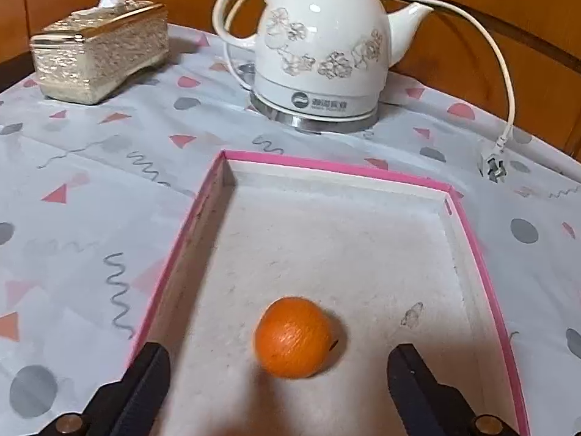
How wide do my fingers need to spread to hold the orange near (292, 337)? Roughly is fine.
The width of the orange near (292, 337) is 34 mm.
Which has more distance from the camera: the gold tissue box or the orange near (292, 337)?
Comparing the gold tissue box and the orange near (292, 337), the more distant object is the gold tissue box.
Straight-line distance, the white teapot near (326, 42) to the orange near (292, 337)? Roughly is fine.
The orange near (292, 337) lies at a distance from the white teapot near (326, 42) of about 277 mm.
